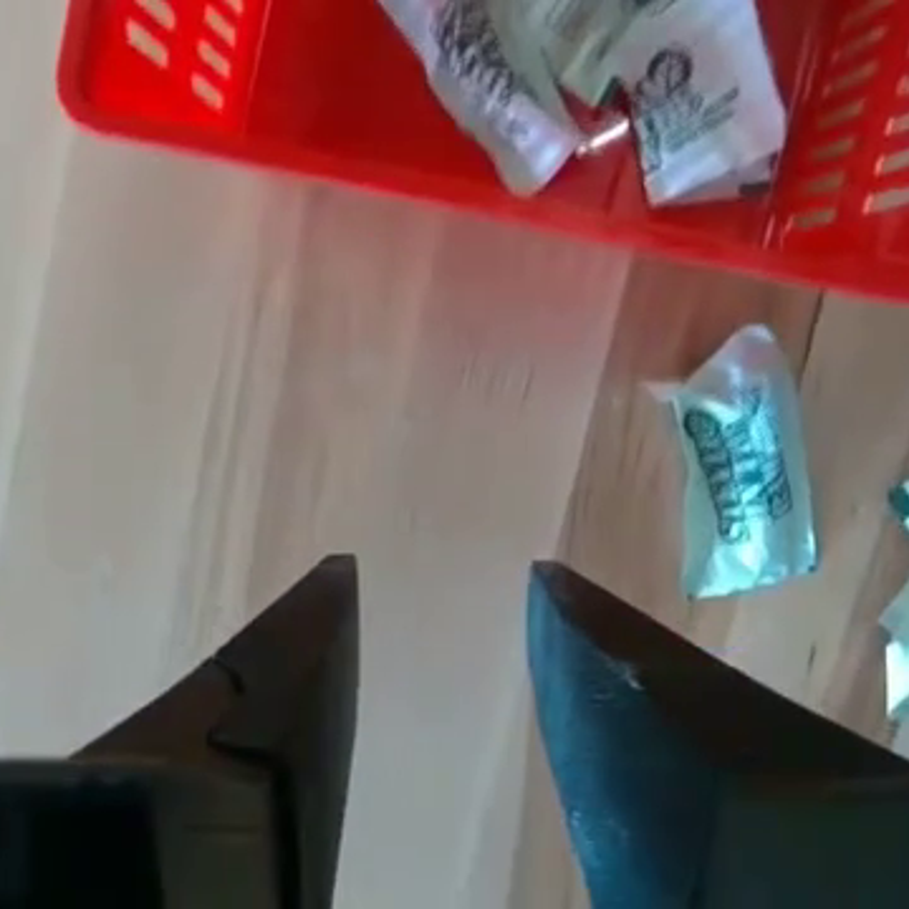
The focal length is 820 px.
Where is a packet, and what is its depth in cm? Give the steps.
Position in the image: (736, 402)
Edges: (718, 352), (755, 586)
Span in pixels = √((755 - 718)² + (586 - 352)²) = 237 px
Real span ≈ 5.5 cm
Depth = focal length × real span / span in pixels = 820 × 5.5 / 237 = 19.0 cm
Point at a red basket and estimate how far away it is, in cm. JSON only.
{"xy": [276, 84], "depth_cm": 18.9}
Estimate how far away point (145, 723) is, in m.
0.065
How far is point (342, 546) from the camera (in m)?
0.200
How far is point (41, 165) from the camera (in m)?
0.198
